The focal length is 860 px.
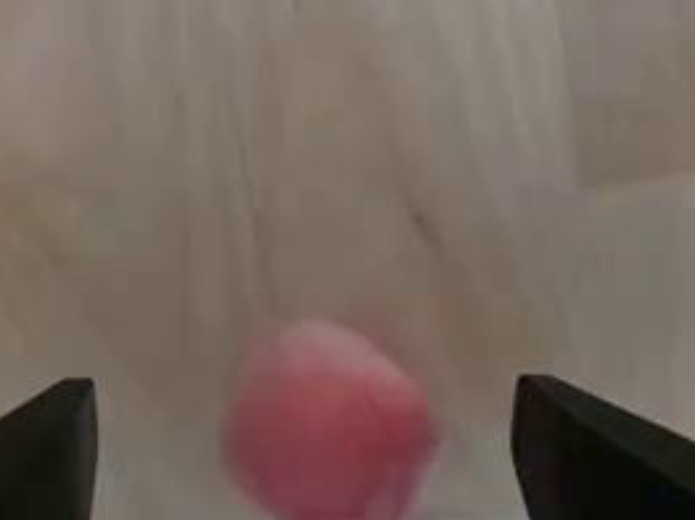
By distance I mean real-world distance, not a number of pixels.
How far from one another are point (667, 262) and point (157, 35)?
0.081m

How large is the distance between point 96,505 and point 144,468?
11mm

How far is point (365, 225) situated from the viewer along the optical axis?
0.425 ft

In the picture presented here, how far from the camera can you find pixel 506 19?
0.125 metres

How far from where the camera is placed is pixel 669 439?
90mm

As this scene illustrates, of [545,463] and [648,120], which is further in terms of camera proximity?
[648,120]

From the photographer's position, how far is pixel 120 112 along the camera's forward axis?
4.94 inches

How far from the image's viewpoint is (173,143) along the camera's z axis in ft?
0.415

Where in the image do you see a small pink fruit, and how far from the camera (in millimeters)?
[329, 434], 110 millimeters

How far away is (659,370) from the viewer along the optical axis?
135 mm

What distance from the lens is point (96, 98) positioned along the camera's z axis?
12.5 cm

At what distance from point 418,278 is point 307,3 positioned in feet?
0.142

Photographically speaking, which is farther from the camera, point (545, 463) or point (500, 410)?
point (500, 410)

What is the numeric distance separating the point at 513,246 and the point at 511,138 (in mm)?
16

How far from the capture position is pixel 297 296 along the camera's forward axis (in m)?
0.131

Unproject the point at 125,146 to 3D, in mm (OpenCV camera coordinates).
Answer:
(-34, -17, 126)

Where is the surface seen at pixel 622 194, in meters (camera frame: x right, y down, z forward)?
(0.039, -0.009, 0.130)
